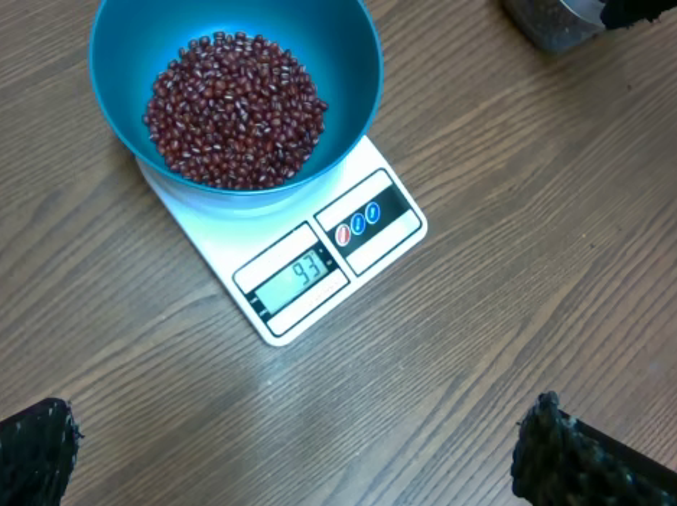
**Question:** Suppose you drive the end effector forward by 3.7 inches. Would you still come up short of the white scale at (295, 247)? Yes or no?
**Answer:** Yes.

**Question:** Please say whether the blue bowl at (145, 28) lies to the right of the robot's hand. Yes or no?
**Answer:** No.

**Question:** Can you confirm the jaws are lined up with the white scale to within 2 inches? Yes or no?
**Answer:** No.

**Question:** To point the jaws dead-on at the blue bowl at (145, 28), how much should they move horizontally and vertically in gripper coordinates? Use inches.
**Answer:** Left by 4.0 inches, up by 2.9 inches.

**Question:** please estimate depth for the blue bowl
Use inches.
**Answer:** Approx. 11.5 inches.

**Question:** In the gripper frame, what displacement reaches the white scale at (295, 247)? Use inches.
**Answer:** Left by 0.3 inches, down by 2.5 inches, forward by 9.1 inches.

